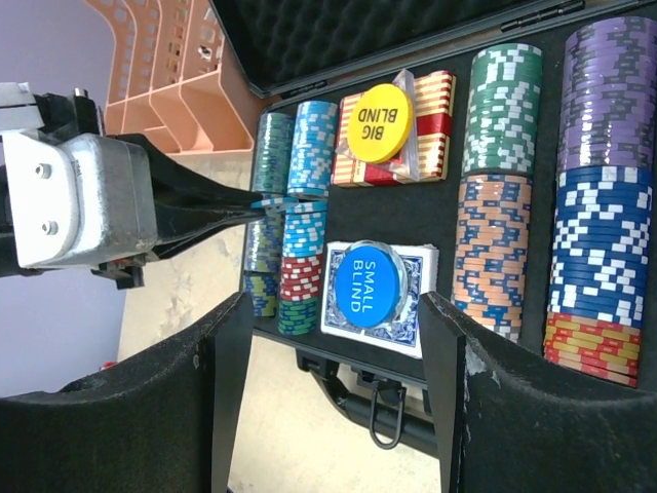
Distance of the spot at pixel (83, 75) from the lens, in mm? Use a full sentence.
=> The distance between the lens and the spot at pixel (83, 75) is 716 mm.
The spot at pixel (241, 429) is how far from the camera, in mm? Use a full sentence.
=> The distance between the lens and the spot at pixel (241, 429) is 483 mm.
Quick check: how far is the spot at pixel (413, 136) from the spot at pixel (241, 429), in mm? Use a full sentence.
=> A straight line from the spot at pixel (413, 136) to the spot at pixel (241, 429) would be 371 mm long.
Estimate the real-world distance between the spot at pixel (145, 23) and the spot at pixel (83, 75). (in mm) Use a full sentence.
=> The vector from the spot at pixel (145, 23) to the spot at pixel (83, 75) has a length of 202 mm.
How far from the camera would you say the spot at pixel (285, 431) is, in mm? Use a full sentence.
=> Seen from the camera, the spot at pixel (285, 431) lies at a depth of 429 mm.
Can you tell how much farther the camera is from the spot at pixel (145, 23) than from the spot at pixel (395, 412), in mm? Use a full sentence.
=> The spot at pixel (145, 23) sits deeper in the scene than the spot at pixel (395, 412), by 269 mm.
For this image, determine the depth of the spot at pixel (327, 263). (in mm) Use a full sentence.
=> In camera coordinates, the spot at pixel (327, 263) has a depth of 324 mm.
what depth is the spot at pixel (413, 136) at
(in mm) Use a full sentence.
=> Measured from the camera, the spot at pixel (413, 136) is 269 mm away.
